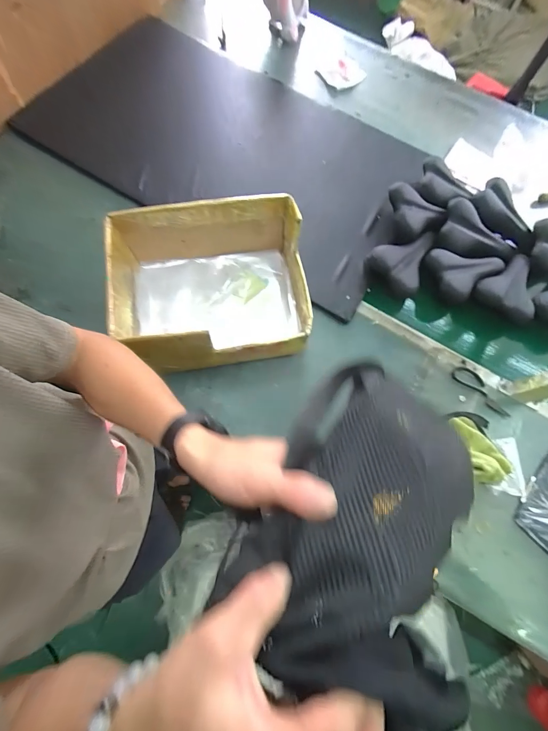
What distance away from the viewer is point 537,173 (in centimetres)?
103.4

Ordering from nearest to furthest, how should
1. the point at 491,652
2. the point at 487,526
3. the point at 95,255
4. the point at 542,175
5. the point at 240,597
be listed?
1. the point at 240,597
2. the point at 487,526
3. the point at 95,255
4. the point at 542,175
5. the point at 491,652

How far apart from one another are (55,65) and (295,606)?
159.1cm

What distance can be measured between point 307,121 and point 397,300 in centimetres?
66.0

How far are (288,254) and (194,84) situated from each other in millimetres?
726

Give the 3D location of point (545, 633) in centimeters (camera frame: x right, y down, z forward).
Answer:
(58.1, 57.3, 69.3)

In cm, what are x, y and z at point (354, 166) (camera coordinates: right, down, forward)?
(24.7, -60.8, 98.7)

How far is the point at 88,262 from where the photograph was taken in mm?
892

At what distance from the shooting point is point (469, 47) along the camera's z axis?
1.949 metres

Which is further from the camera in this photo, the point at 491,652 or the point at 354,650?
the point at 491,652

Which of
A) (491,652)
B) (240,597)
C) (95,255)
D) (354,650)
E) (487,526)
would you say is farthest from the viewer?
(491,652)

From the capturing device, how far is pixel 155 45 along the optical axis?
1.073m

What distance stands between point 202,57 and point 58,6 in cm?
42.4

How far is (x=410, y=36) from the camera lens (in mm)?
1717

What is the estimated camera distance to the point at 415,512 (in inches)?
9.07

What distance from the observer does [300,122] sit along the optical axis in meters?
1.033

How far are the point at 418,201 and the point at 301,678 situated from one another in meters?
1.016

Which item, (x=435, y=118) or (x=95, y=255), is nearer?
(x=95, y=255)

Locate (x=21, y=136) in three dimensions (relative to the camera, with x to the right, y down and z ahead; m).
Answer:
(-0.755, -0.682, 0.965)

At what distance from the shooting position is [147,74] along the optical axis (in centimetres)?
105.0

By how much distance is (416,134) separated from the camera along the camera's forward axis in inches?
44.12

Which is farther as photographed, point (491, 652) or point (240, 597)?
point (491, 652)

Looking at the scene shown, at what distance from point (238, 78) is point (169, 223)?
0.735 m
